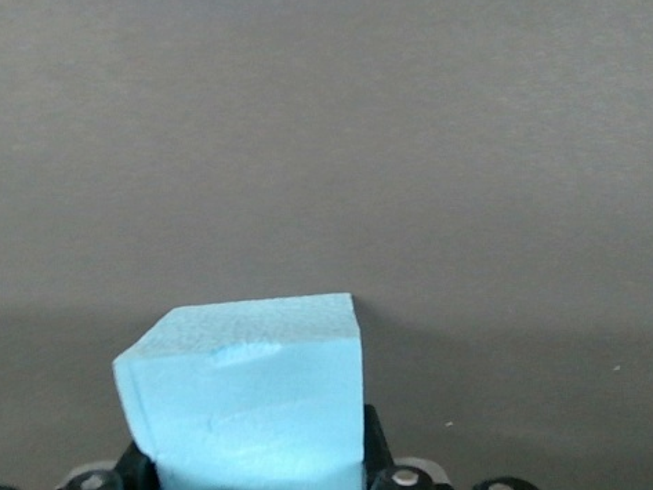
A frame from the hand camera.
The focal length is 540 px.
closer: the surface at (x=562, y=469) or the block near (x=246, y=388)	block near (x=246, y=388)
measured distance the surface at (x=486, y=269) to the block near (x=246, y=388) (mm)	96
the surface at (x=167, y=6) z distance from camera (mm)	174
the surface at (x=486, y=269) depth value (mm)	181
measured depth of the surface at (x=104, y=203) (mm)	177
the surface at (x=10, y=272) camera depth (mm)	178
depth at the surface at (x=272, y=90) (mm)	176
